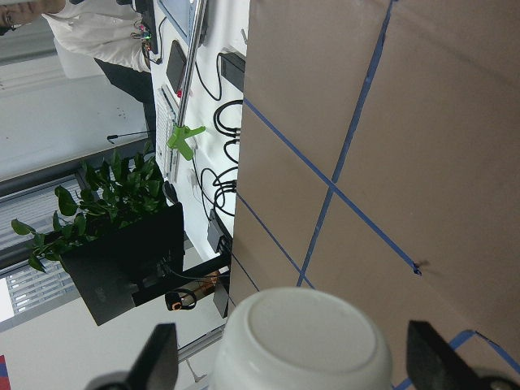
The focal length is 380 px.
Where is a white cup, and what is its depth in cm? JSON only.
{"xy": [291, 337], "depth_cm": 12.4}
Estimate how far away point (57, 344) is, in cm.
232.8
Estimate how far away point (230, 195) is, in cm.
100.6
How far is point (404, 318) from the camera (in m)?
0.51
